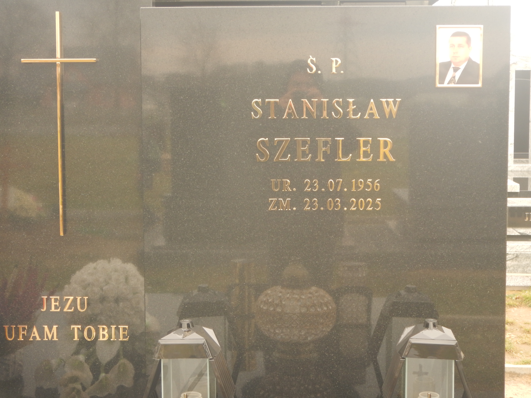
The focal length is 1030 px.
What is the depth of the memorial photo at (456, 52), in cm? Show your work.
Edge pixels: (459, 24), (459, 87)
Physical size: about 16.0 cm
Size in the image = 87 - 24 = 63 px
Distance = focal length * physical size / size in the image = 1030 * 16.0 / 63 = 261.6 cm
